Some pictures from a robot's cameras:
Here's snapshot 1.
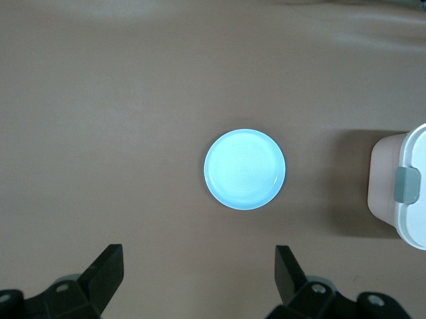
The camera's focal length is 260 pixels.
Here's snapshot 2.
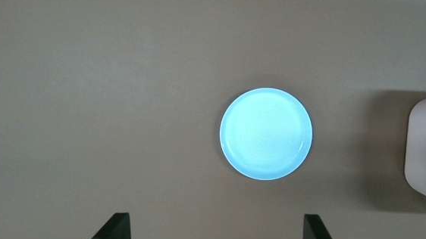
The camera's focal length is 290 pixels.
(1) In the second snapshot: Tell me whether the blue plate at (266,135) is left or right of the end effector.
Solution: right
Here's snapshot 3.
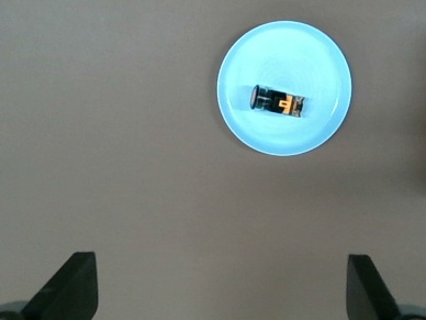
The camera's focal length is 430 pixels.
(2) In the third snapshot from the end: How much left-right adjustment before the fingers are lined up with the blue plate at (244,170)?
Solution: right 7.8 cm
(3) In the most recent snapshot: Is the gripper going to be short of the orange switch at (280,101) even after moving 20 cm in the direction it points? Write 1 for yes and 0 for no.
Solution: 1
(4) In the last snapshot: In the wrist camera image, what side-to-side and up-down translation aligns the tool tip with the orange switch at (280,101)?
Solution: right 5.2 cm and up 4.7 cm
